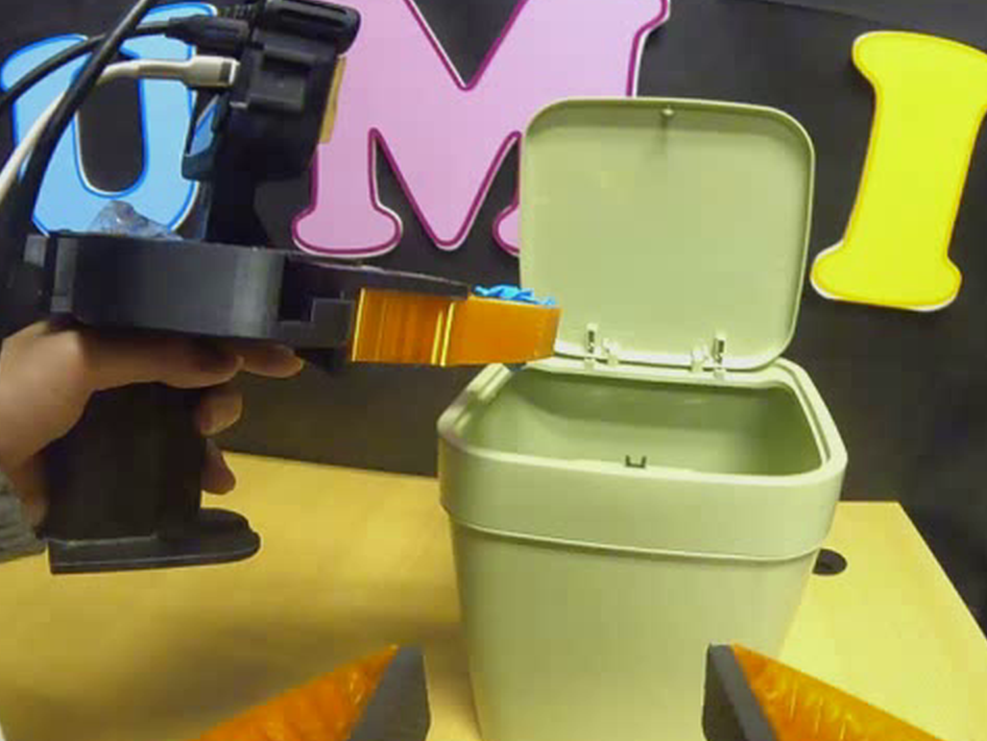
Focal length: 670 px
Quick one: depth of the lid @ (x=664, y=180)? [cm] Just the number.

41.6

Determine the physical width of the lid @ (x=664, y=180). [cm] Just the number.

19.2

